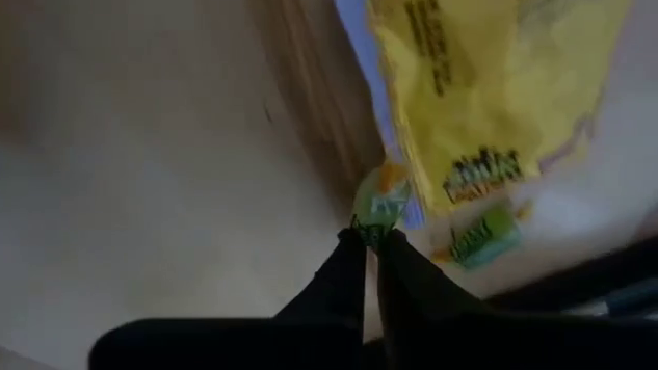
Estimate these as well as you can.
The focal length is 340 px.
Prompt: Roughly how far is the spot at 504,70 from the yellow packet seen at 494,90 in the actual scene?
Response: 0.5 centimetres

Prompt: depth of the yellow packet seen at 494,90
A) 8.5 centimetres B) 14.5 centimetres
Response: A

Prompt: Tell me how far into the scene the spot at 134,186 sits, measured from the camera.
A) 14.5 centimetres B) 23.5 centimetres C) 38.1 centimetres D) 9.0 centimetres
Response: D

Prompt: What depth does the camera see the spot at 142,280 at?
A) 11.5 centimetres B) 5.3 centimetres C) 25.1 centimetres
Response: A

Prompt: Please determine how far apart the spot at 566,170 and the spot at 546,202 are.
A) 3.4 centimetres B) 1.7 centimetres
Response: B

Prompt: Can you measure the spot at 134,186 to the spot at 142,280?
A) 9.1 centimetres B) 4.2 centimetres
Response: B

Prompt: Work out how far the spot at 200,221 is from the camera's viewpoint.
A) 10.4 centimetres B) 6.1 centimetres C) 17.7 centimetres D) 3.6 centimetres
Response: A

